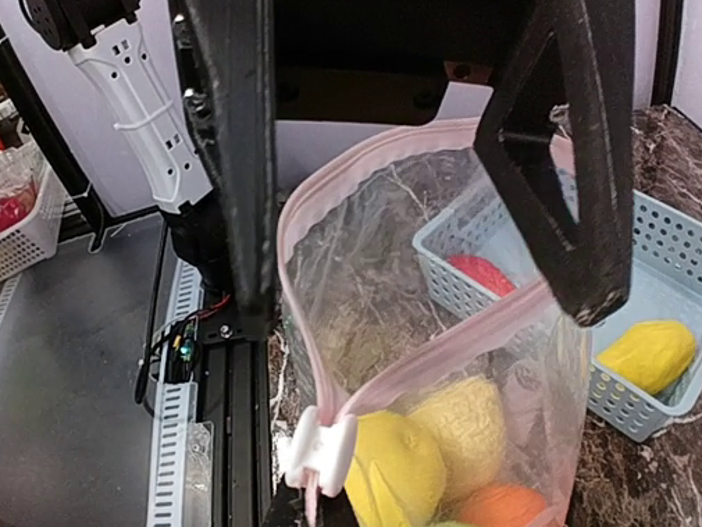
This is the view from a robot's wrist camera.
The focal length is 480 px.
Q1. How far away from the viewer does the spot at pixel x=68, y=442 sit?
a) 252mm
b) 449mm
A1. b)

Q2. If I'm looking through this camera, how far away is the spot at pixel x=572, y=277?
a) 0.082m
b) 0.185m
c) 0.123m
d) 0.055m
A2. a)

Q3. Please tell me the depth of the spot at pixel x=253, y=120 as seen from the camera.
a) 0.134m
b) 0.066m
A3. b)

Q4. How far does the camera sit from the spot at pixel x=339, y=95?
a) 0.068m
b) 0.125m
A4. b)

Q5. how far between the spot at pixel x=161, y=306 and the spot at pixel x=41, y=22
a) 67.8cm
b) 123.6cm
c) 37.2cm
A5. c)

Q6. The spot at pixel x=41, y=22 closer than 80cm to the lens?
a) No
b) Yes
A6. b)

